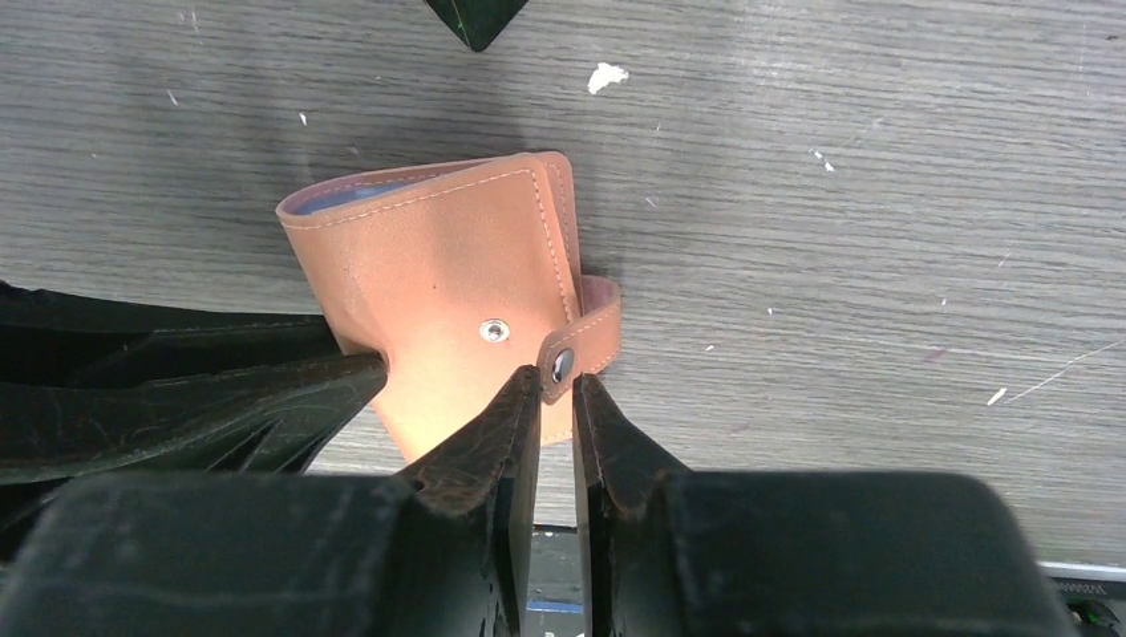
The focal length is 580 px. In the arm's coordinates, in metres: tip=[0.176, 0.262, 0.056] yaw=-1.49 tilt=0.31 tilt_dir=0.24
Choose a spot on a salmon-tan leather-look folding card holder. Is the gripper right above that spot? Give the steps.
Salmon-tan leather-look folding card holder: pixel (436, 246)
Where the gripper would land: (555, 370)
Gap right in the image ≈ -0.033 m
Gap up in the image ≈ 0.030 m
Image right, in the arm's axes = (cos(yaw), sin(yaw)) = (cos(-1.49), sin(-1.49)) = (0.081, -0.997)
Image up, in the arm's axes = (-sin(yaw), cos(yaw)) = (0.997, 0.081)
Move = gap right · image right + gap up · image up = -0.033 · (0.081, -0.997) + 0.030 · (0.997, 0.081) = (0.027, 0.035) m
New position = tip + move = (0.176, 0.262) + (0.027, 0.035) = (0.203, 0.297) m
Distance to move = √(0.027² + 0.035²) = 0.044 m
Lined up (within 0.02 m)? 0.044 ≥ 0.02, so no
